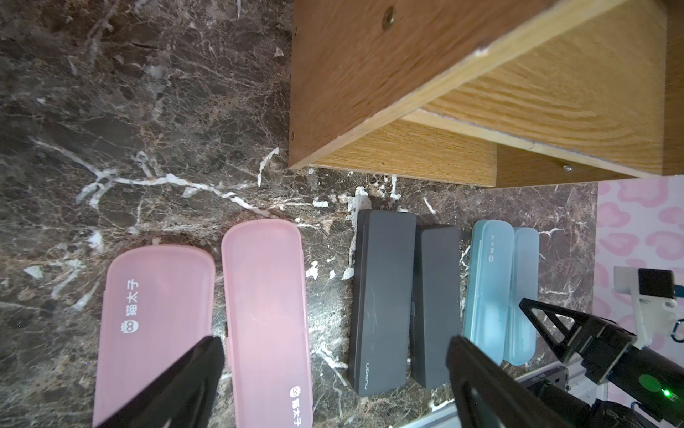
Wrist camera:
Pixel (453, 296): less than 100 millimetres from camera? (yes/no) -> no
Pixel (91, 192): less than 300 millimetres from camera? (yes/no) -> yes
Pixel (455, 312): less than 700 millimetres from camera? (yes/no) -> yes
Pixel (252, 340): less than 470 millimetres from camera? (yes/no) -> yes
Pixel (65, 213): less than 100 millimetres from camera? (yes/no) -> no
